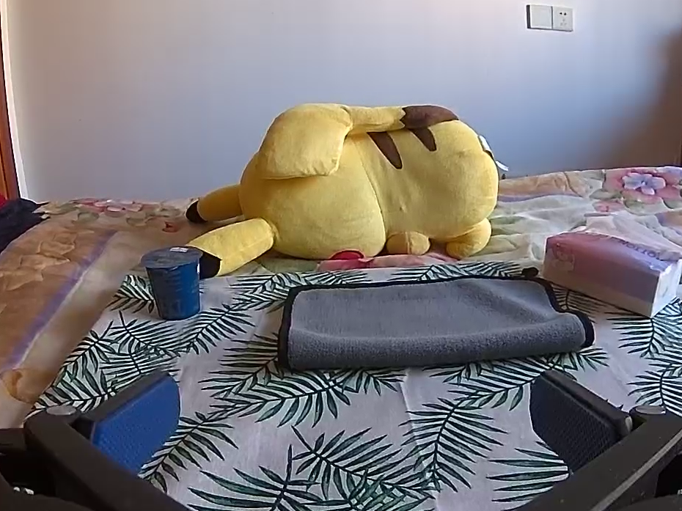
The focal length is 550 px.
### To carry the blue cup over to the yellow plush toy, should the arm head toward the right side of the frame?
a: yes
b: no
a

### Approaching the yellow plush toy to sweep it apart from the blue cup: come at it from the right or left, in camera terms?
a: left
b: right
a

